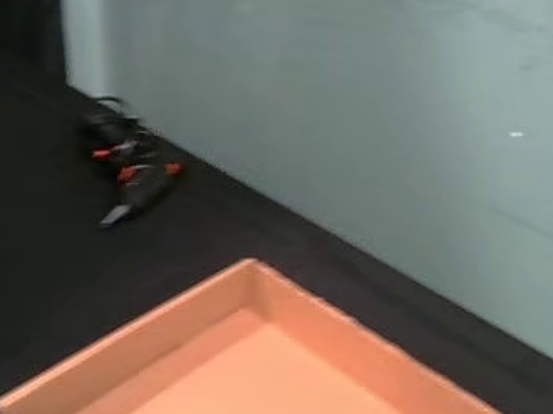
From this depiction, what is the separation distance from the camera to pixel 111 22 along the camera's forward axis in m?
1.08

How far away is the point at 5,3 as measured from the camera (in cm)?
91.2

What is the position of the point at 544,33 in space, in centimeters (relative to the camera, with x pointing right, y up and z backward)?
(25.8, 16.7, -65.8)

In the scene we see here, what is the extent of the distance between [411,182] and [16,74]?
503 millimetres

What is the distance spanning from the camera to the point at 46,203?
1.667ft

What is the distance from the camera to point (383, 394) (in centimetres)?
38.9

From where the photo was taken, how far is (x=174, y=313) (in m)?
0.38

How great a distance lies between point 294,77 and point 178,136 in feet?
0.91

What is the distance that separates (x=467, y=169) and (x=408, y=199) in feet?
0.29

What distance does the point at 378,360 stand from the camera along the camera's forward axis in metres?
0.38

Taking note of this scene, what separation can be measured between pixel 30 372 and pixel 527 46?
1.876 feet

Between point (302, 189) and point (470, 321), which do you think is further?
point (302, 189)

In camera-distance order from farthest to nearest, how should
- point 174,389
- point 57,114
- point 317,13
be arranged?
point 317,13
point 57,114
point 174,389

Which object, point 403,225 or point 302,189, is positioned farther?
point 302,189

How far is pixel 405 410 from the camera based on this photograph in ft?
1.25

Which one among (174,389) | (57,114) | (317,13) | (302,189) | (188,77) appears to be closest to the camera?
(174,389)

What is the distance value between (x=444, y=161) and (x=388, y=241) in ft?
0.46

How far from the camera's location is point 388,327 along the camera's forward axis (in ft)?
1.49

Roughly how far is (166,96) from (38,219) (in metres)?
0.59

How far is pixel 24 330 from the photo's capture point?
0.38m

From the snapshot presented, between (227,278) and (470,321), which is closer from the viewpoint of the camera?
(227,278)

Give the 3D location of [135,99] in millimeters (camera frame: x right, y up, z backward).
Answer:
(-256, 194, -1109)

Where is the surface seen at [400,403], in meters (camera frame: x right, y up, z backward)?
(0.076, -0.122, -0.383)
